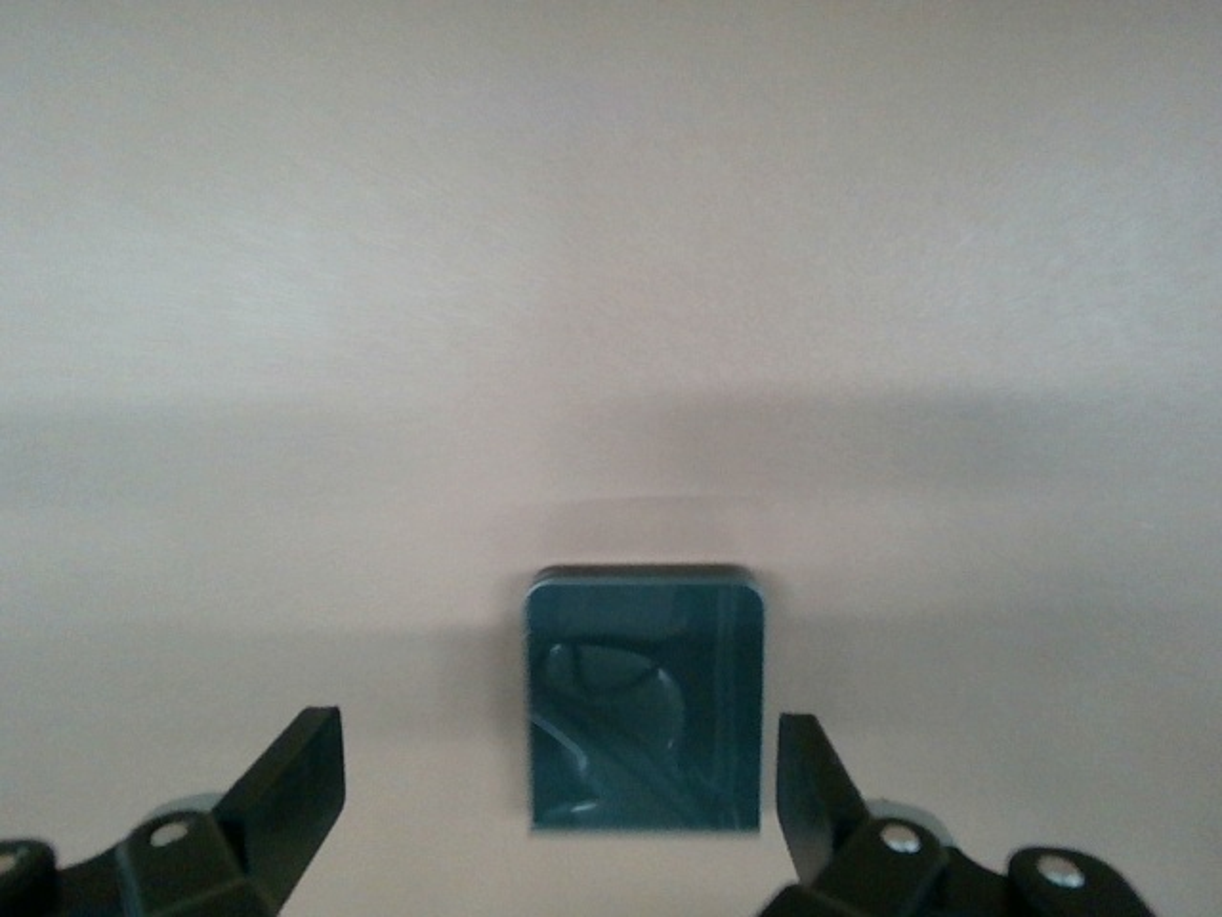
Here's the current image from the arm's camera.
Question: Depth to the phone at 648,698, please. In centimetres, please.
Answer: It's about 23.0cm away.

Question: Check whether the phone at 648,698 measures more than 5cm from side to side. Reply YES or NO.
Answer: YES.

